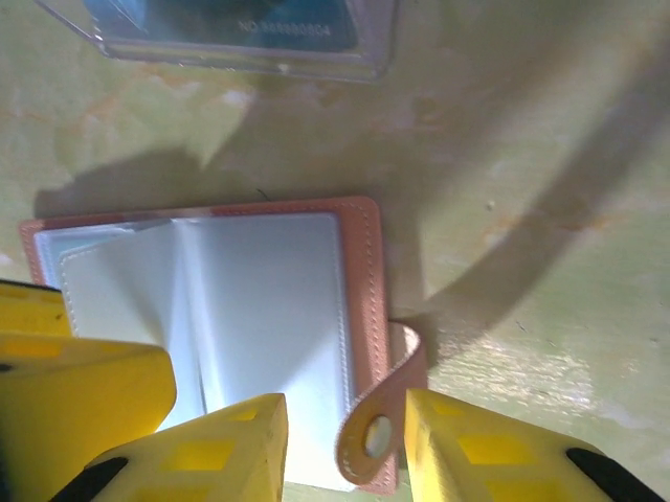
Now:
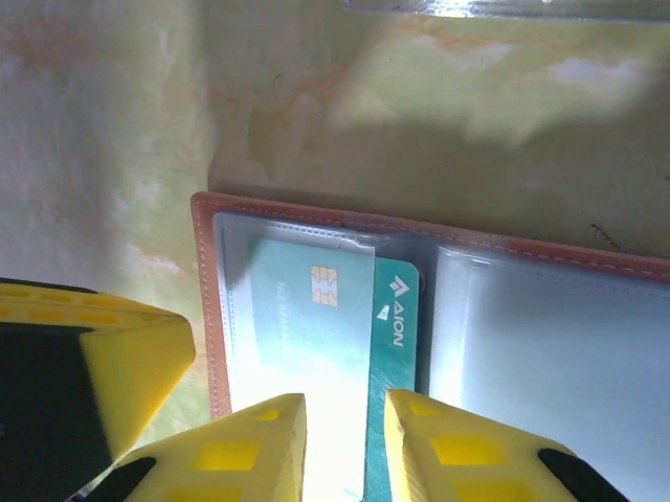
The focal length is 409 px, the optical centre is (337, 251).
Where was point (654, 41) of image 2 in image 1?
[263, 81]
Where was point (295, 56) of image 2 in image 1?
[80, 88]
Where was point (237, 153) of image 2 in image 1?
[47, 159]
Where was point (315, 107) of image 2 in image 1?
[97, 123]
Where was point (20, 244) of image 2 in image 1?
out of view
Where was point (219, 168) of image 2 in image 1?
[35, 172]
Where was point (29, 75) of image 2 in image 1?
out of view
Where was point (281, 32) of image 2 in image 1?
[69, 71]
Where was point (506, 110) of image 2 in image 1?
[204, 121]
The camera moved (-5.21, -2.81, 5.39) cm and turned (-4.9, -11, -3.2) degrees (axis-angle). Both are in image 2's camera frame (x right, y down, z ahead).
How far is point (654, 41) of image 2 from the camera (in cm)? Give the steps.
Match in image 1: (263, 81)
Lens distortion: small
Without the rotation = (263, 81) rotated by (4.9, 11, 3.2) degrees = (352, 39)
Disparity in x = 352 − 654 = -302 px
Pixels from centre = 352 − 337 = 15 px
Depth = (focal length × move right − pixels from centre × move ahead) / disparity = (409 × (-5.21) − 15 × 5.39) / (-302) = (-2130.89 − 80.85) / (-302) = -2211.74 / (-302) = 7.3 cm
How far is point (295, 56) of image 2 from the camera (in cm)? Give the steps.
Match in image 1: (80, 88)
Lens distortion: small
Without the rotation = (80, 88) rotated by (4.9, 11, 3.2) degrees = (181, 52)
Disparity in x = 181 − 295 = -114 px
Pixels from centre = 181 − 337 = -156 px
Depth = (focal length × move right − pixels from centre × move ahead) / disparity = (409 × (-5.21) − (-156) × 5.39) / (-114) = (-2130.89 − (-840.84)) / (-114) = -1290.05 / (-114) = 11.3 cm
